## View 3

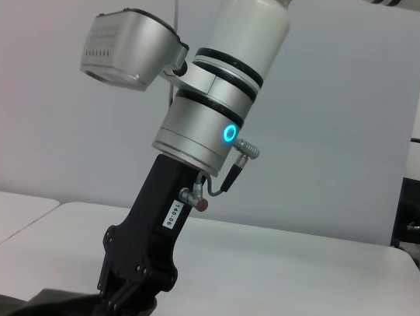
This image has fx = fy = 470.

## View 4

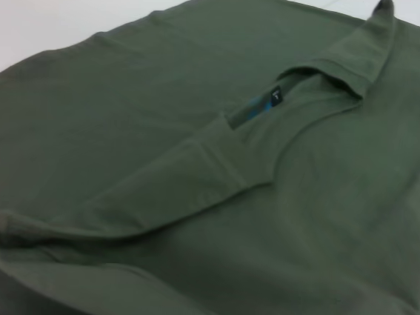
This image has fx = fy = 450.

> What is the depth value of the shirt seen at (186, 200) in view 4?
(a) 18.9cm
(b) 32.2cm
b
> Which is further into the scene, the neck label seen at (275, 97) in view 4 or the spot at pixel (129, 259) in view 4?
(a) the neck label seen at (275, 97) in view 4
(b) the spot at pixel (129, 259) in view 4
a
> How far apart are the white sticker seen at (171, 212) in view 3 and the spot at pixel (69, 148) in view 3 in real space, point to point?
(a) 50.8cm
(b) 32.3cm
a
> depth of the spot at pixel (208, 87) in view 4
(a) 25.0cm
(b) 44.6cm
b
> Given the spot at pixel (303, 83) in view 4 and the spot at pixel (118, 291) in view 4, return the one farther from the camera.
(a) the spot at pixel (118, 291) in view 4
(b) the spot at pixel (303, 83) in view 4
b
